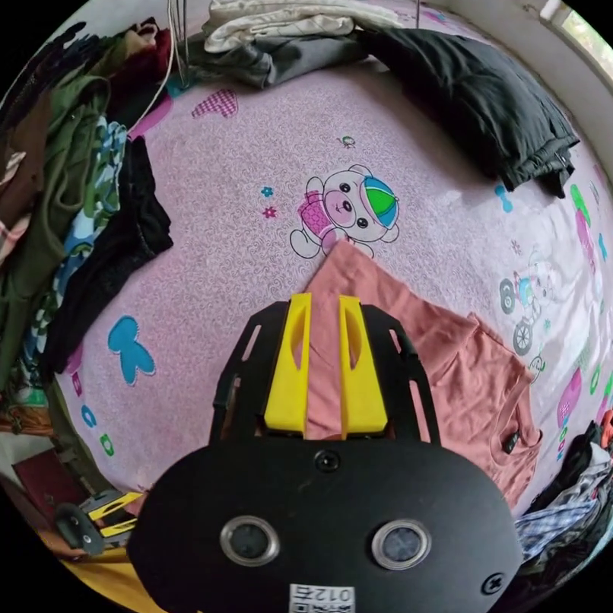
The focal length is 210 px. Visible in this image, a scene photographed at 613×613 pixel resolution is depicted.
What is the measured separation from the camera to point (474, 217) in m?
0.204

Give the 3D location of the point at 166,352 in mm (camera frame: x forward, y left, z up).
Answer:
(212, 159, -53)

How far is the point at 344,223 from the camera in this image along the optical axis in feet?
0.686

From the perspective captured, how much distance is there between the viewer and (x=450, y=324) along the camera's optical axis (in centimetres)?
20.0

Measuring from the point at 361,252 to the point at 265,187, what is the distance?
129mm

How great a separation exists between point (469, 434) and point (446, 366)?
0.379 ft

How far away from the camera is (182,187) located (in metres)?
0.215

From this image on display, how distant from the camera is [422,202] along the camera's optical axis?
20.7 cm

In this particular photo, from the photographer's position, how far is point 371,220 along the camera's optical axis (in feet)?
0.683

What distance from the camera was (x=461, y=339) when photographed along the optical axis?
0.646 ft

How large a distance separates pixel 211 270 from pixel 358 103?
0.301 m

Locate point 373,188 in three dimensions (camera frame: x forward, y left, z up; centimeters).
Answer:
(20.9, -7.3, 13.2)

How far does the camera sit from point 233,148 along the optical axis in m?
0.214

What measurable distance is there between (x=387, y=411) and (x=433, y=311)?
18.3cm

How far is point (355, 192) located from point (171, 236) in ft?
0.710

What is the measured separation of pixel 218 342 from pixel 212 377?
0.039 metres

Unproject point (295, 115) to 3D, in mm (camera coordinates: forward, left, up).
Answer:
(213, 20, 250)

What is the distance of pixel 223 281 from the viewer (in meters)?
0.211
